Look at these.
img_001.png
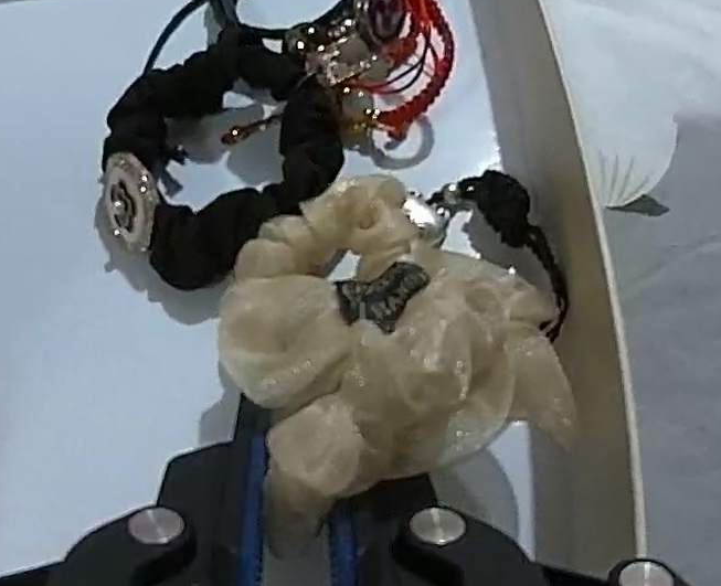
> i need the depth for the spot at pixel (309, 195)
roughly 14.6 cm
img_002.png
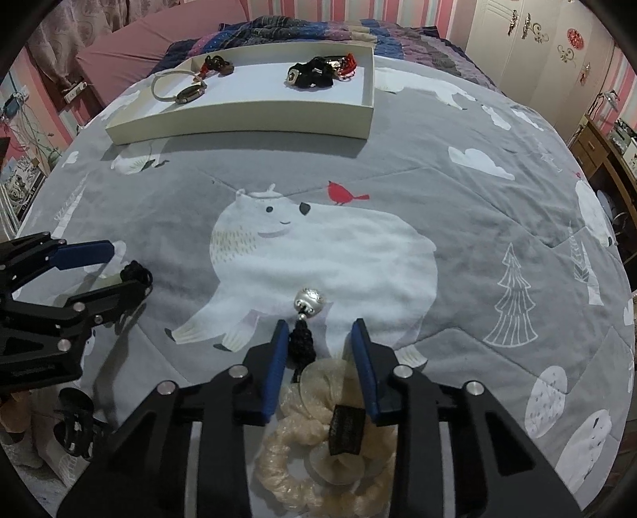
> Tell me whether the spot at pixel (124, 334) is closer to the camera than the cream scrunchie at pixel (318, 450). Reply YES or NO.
NO
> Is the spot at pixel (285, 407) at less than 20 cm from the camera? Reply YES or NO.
YES
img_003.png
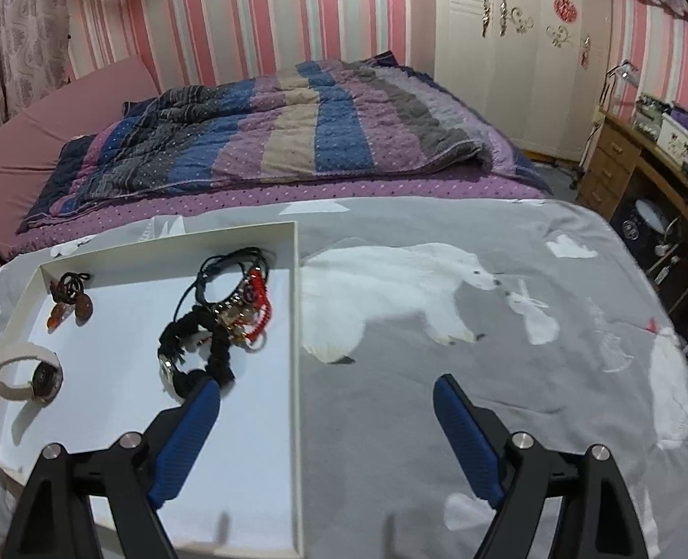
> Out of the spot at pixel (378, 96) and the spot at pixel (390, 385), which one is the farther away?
the spot at pixel (378, 96)
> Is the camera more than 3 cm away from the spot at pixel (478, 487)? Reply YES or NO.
YES
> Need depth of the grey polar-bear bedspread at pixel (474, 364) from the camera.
roughly 19.9 cm
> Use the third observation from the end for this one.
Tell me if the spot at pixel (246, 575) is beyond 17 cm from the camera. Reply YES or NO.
NO
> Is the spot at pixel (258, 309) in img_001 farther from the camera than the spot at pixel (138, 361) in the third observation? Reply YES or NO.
NO
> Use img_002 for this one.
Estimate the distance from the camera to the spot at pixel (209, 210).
roughly 16.2 cm
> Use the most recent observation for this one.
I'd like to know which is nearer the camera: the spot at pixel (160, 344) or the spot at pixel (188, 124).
the spot at pixel (160, 344)
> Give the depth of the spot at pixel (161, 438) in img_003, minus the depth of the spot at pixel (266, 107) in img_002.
-10.9 cm
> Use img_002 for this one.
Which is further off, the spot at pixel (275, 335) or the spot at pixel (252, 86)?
the spot at pixel (252, 86)
